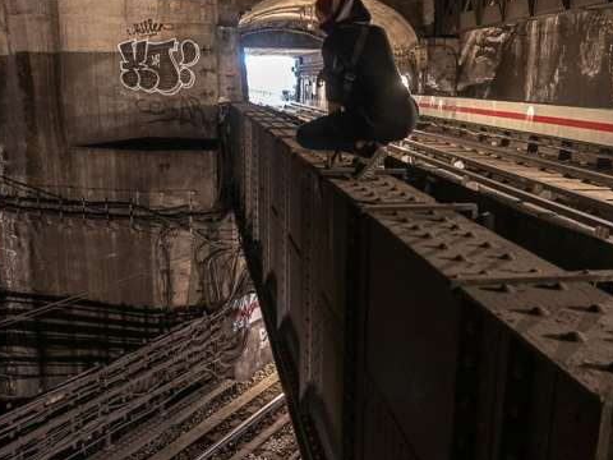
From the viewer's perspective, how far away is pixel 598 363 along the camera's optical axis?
1.36m

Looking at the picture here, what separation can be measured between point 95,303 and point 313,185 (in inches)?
417

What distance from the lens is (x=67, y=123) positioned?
12.6 meters

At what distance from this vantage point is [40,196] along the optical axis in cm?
1278

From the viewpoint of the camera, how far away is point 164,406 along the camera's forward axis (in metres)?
13.2

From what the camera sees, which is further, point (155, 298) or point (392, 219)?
point (155, 298)

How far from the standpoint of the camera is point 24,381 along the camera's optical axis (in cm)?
1360

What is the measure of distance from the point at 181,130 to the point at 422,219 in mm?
10898

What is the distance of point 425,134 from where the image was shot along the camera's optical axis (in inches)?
569

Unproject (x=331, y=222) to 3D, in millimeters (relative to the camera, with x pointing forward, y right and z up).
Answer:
(3682, 157, 43)

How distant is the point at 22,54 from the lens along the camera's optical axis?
1225 cm

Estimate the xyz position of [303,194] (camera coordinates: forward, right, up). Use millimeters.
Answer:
(4612, -20, 271)

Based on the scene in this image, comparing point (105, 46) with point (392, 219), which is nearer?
point (392, 219)

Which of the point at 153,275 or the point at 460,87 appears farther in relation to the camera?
the point at 460,87

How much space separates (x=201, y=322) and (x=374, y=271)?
9.94 meters

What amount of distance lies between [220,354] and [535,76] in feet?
35.0

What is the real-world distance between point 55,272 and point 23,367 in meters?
2.29

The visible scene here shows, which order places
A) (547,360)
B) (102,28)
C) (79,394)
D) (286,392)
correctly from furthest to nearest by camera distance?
(102,28)
(79,394)
(286,392)
(547,360)

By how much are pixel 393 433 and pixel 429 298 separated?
31.9 inches

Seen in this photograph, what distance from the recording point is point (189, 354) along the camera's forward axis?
1288cm

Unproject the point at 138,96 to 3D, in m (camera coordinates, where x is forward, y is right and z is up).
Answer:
(12.78, -3.53, 2.82)

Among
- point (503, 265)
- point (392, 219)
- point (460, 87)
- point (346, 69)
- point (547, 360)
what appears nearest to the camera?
point (547, 360)

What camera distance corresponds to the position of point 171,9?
12697 millimetres
